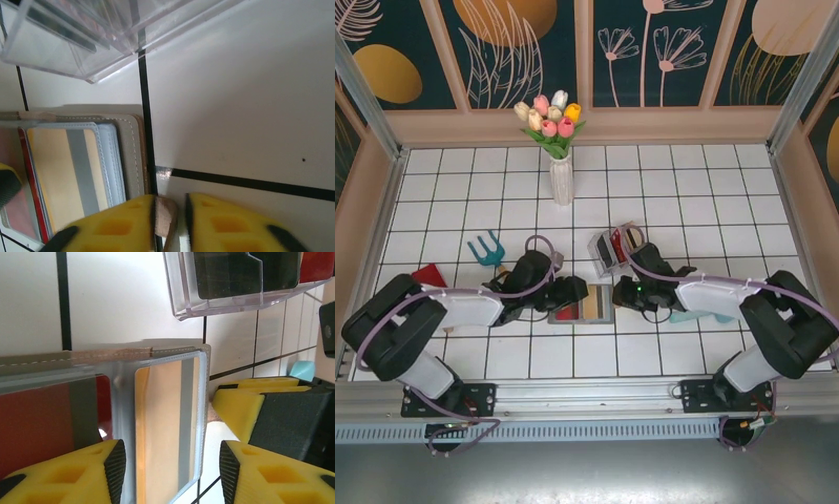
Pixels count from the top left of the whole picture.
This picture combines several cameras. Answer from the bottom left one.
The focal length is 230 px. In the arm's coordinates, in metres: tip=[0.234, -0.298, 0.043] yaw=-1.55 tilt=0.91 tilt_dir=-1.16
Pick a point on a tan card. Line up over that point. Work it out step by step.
Tan card: at (164, 424)
Going straight down, the gripper lands at: (135, 434)
Offset right in the image ≈ 0.022 m
Offset up in the image ≈ -0.001 m
Image right, in the arm's axes = (cos(yaw), sin(yaw)) = (cos(-1.55), sin(-1.55)) = (0.021, -1.000)
Image up, in the arm's axes = (-sin(yaw), cos(yaw)) = (1.000, 0.021)
Move = offset right · image right + offset up · image up = 0.022 · (0.021, -1.000) + (-0.001) · (1.000, 0.021) = (-0.001, -0.022) m
New position = tip + move = (0.234, -0.298) + (-0.001, -0.022) = (0.233, -0.320) m
Distance to move = √((-0.001)² + (-0.022)²) = 0.022 m
Lined up already (within 0.02 m)? 0.022 ≥ 0.02, so no
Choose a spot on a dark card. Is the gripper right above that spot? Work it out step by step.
Dark card: at (244, 264)
Going straight down, the gripper lands at: (135, 434)
Offset right in the image ≈ 0.051 m
Offset up in the image ≈ 0.083 m
Image right, in the arm's axes = (cos(yaw), sin(yaw)) = (cos(-1.55), sin(-1.55)) = (0.021, -1.000)
Image up, in the arm's axes = (-sin(yaw), cos(yaw)) = (1.000, 0.021)
Move = offset right · image right + offset up · image up = 0.051 · (0.021, -1.000) + 0.083 · (1.000, 0.021) = (0.084, -0.049) m
New position = tip + move = (0.234, -0.298) + (0.084, -0.049) = (0.318, -0.347) m
Distance to move = √(0.084² + (-0.049)²) = 0.097 m
Lined up (within 0.02 m)? 0.097 ≥ 0.02, so no
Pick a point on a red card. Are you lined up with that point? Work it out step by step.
Red card: at (39, 424)
Going straight down, the gripper lands at: (135, 434)
Offset right in the image ≈ -0.042 m
Offset up in the image ≈ 0.018 m
Image right, in the arm's axes = (cos(yaw), sin(yaw)) = (cos(-1.55), sin(-1.55)) = (0.021, -1.000)
Image up, in the arm's axes = (-sin(yaw), cos(yaw)) = (1.000, 0.021)
Move = offset right · image right + offset up · image up = -0.042 · (0.021, -1.000) + 0.018 · (1.000, 0.021) = (0.017, 0.042) m
New position = tip + move = (0.234, -0.298) + (0.017, 0.042) = (0.251, -0.256) m
Distance to move = √(0.017² + 0.042²) = 0.045 m
Lined up (within 0.02 m)? 0.045 ≥ 0.02, so no
